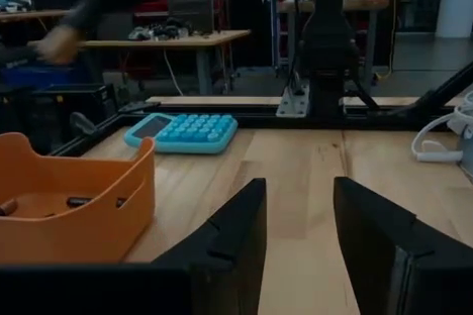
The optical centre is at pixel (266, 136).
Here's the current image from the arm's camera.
What translation, in cm, carries the fingertip point onto the blue calculator? Express it along the camera axes: x right, y down, z forward.
(-13.2, -2.4, 37.3)
